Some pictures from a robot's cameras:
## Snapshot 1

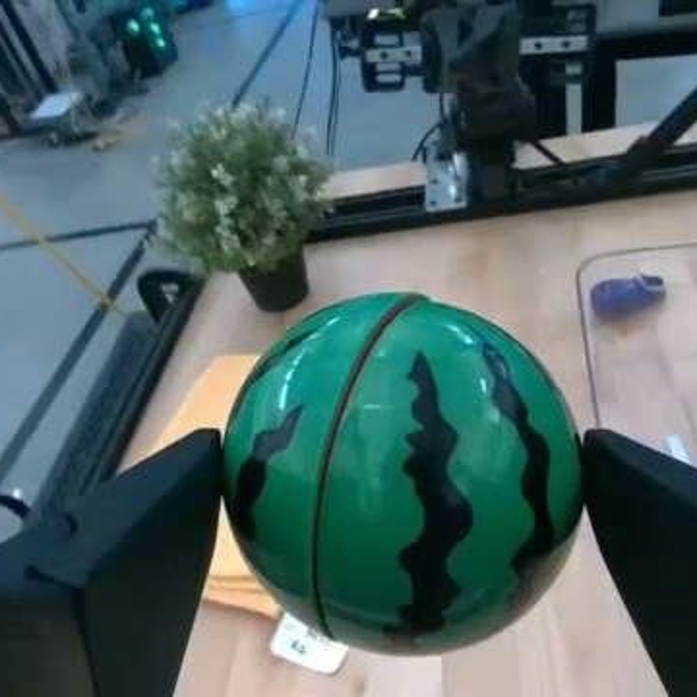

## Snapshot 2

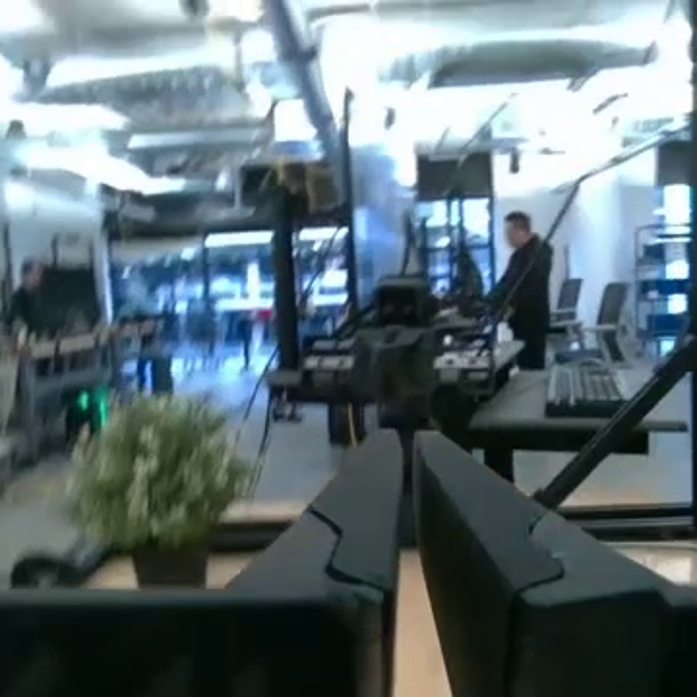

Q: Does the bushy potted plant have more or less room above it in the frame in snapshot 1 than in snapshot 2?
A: less
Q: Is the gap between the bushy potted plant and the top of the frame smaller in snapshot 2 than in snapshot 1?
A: no
